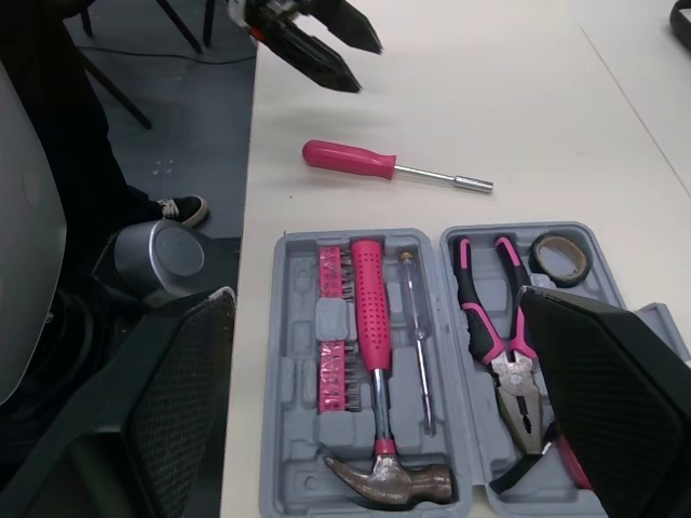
Q1. How far off is the point at (x=458, y=173) from the point at (x=323, y=199)? Report lengths in meters. Roughly is fine. Just the number.
A1. 0.12

Q2. Quick check: how far is the point at (x=276, y=198) from the point at (x=360, y=128)? Report lengths in meters. Roughly is fine. Just the number.
A2. 0.11

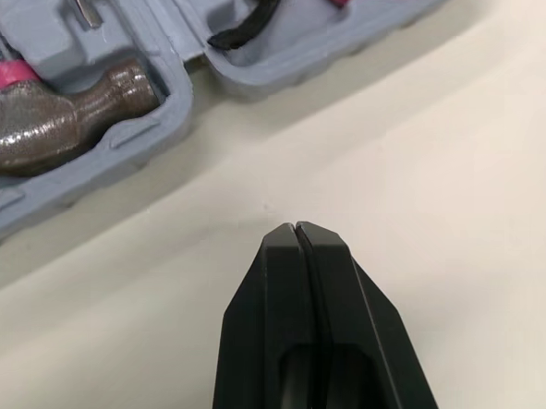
Q3. How far off is the point at (x=294, y=164) from the point at (x=355, y=87)? Report lengths in meters. Roughly is fine. Just the number.
A3. 0.04

Q4. Quick check: how far is the point at (x=475, y=37) from the point at (x=43, y=294)? Report lengths in meters. Roughly is fine. Just the number.
A4. 0.18

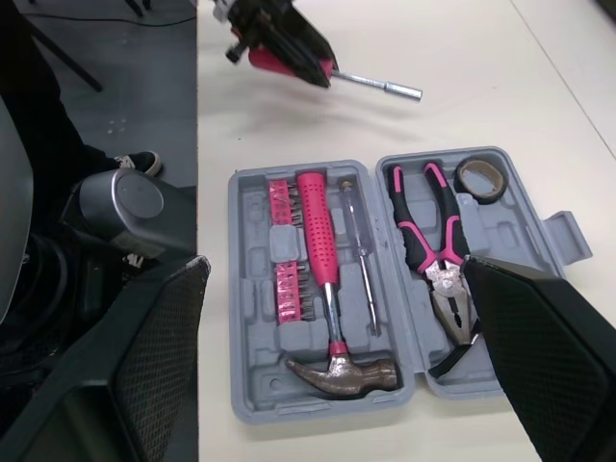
Q5. How far off is the point at (x=89, y=304) from the point at (x=266, y=410)? Report lengths in meters. Roughly is fine. Just the number.
A5. 0.18

Q6. Quick check: how far is the point at (x=599, y=161) from the point at (x=409, y=127)? Report lengths in meters. Roughly is fine. Just the number.
A6. 0.18

